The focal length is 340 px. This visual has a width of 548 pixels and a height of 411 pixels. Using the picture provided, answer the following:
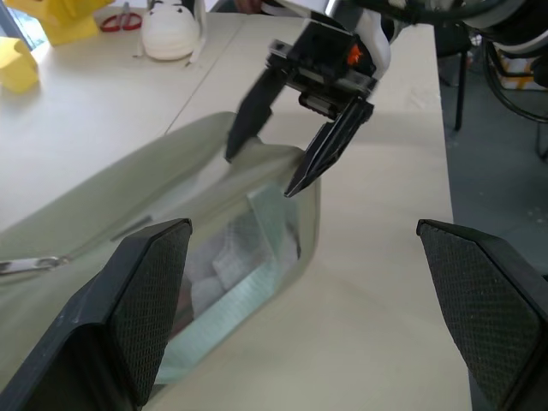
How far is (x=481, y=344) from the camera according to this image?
0.235ft

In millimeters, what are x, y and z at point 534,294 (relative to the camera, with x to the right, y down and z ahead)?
(47, 16, 61)

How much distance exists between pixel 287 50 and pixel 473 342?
0.645 ft

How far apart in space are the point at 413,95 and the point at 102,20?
65.0 centimetres

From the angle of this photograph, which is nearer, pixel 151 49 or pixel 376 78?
pixel 376 78

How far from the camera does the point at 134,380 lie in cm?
6.4

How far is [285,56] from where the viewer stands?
216 mm

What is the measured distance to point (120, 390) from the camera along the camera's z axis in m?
0.06

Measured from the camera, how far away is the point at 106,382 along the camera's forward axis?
0.06m

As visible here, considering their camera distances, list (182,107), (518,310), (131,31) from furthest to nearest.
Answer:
(131,31) → (182,107) → (518,310)

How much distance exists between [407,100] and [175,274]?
51.2 centimetres

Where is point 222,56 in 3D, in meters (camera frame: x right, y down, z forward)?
(-0.096, -0.273, 0.607)

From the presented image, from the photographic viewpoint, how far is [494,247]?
0.241 feet

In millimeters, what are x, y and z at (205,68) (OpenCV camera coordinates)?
(-121, -242, 583)

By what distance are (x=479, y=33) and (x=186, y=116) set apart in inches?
14.89

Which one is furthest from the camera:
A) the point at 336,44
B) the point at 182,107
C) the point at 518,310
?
the point at 182,107

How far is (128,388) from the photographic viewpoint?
6.4cm

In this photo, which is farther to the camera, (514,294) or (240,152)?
(240,152)

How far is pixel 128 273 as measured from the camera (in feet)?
0.21

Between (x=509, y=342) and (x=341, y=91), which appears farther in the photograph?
(x=341, y=91)

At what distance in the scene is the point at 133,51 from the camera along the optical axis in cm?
62.9

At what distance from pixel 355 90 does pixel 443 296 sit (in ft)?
0.51
